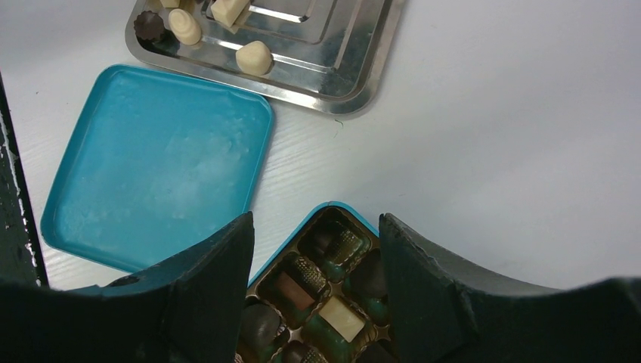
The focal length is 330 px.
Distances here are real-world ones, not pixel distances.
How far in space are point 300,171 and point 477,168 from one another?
0.508ft

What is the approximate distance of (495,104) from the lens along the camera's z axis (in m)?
0.290

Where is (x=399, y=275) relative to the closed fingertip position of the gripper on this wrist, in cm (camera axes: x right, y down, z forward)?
(2.9, 1.5, -3.8)

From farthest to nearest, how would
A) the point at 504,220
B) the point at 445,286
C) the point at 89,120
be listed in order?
the point at 89,120
the point at 504,220
the point at 445,286

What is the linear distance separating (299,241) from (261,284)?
4.2 centimetres

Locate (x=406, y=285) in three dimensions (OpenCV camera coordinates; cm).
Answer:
(2.8, 3.2, 10.3)

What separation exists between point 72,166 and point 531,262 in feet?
1.396

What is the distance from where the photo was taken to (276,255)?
23.0 centimetres

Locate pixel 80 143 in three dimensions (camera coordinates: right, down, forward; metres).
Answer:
(-0.235, -0.039, 0.319)

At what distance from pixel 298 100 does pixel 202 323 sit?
247 millimetres

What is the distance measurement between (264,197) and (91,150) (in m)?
0.180

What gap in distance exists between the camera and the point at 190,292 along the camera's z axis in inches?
3.00

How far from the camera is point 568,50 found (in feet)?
0.958

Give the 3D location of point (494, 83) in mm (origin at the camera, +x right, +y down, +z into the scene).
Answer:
(159, -90, 294)

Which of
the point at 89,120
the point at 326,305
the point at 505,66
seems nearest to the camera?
the point at 326,305

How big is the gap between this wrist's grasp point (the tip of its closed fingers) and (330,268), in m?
0.118

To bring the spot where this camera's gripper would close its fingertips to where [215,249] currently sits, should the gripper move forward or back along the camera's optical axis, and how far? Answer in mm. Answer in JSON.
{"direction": "back", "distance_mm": 51}

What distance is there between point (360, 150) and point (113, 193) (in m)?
0.236

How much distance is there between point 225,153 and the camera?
304 mm

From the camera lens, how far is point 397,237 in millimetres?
114

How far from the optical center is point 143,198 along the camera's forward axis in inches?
11.96

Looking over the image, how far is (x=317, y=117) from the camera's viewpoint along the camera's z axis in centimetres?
30.4

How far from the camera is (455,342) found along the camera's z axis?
0.067 meters

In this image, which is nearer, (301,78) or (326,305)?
(326,305)

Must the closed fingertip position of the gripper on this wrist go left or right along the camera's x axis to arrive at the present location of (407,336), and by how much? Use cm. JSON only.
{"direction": "right", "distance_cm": 2.9}

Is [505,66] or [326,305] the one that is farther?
[505,66]
